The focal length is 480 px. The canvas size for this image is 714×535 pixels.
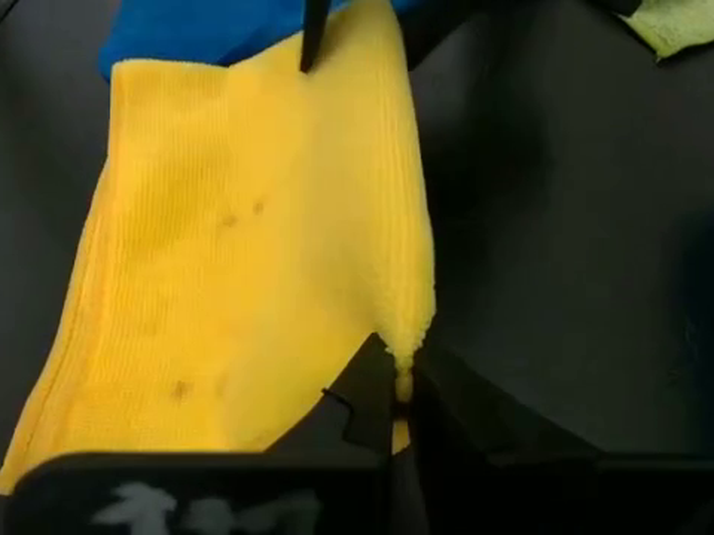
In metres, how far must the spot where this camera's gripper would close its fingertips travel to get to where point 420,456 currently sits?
0.03

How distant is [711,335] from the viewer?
0.17 meters

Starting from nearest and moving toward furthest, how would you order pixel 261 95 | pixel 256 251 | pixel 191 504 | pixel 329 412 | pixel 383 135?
1. pixel 191 504
2. pixel 329 412
3. pixel 383 135
4. pixel 256 251
5. pixel 261 95

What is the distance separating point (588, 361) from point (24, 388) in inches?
8.15

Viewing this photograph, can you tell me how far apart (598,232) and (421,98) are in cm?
10.7

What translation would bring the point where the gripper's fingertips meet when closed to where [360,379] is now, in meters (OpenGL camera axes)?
(-0.009, 0.001, 0.029)

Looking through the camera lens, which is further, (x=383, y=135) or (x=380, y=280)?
(x=383, y=135)

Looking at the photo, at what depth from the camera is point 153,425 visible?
154mm

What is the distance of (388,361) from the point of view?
0.289ft

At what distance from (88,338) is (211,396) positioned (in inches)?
2.16

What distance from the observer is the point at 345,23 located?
19.0 cm

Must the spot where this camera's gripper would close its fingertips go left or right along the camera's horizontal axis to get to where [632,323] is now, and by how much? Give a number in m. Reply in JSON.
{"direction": "right", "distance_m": 0.093}

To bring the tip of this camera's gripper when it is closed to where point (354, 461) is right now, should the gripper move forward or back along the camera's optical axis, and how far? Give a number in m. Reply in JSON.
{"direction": "back", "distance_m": 0.074}

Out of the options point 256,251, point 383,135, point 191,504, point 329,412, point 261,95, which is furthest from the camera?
point 261,95

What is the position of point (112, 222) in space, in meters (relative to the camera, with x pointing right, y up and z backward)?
(-0.099, 0.018, -0.194)

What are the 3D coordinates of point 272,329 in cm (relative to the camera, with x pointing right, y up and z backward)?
(-2.7, -2.0, -15.6)

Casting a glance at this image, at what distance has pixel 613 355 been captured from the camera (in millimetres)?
173

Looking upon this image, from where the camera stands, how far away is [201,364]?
16.4 centimetres

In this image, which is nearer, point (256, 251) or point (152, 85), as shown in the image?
point (256, 251)

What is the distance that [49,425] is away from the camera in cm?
15.8

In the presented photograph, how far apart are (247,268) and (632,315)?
0.14 meters

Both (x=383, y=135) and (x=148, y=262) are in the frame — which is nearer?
(x=383, y=135)

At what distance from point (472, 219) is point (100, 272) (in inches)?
5.96

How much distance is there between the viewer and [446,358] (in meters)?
0.09

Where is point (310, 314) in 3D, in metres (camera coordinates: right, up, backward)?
(-0.014, -0.014, -0.145)

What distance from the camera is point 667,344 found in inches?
6.87
